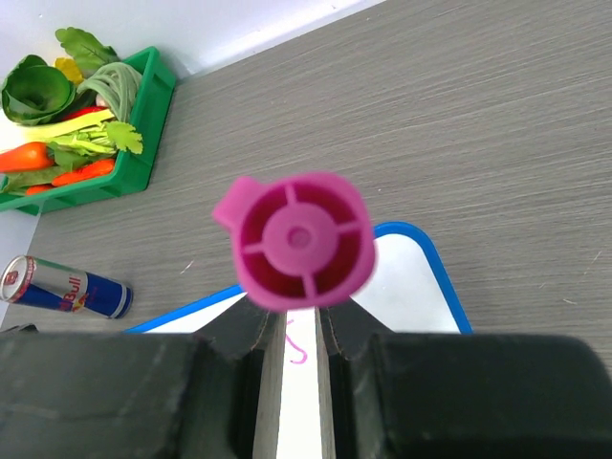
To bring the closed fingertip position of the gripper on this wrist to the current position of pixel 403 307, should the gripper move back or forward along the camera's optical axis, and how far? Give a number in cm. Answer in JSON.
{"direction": "forward", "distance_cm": 5.0}

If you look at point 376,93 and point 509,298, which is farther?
point 376,93

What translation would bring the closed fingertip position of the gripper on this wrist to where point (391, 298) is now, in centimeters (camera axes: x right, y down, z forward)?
(4.8, 1.9, 5.1)

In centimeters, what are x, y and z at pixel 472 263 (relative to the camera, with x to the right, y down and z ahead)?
(13.5, 2.8, 30.5)

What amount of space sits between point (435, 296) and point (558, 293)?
142 mm

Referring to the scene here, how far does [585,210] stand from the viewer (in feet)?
0.917

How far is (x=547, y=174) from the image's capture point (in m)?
0.301

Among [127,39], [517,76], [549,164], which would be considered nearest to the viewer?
[549,164]

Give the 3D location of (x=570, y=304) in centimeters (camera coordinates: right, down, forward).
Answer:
(18.8, 5.4, 26.4)

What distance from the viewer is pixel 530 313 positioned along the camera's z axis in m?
0.274

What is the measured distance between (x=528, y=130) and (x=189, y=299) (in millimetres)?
391

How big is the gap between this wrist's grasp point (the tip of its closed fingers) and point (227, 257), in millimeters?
304

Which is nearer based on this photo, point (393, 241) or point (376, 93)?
point (393, 241)

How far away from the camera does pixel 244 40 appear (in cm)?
56.9

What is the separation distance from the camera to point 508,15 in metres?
0.370

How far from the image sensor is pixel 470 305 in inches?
11.62

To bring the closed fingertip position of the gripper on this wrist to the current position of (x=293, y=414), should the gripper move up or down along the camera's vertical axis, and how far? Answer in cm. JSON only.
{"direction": "down", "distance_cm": 10.1}

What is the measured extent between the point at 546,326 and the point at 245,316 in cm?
26.0

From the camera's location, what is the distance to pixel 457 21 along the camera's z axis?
39.8cm

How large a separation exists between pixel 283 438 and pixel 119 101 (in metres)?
0.513

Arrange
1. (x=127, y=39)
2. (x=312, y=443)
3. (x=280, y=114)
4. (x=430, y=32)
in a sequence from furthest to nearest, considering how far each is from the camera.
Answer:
(x=127, y=39)
(x=280, y=114)
(x=430, y=32)
(x=312, y=443)

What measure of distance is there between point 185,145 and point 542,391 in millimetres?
576

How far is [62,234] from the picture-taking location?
2.091 ft

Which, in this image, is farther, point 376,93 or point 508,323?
point 376,93

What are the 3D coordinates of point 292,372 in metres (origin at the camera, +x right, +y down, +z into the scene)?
(-0.010, 0.090, 0.234)

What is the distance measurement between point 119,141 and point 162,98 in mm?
125

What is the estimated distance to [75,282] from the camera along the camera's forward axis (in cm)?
42.9
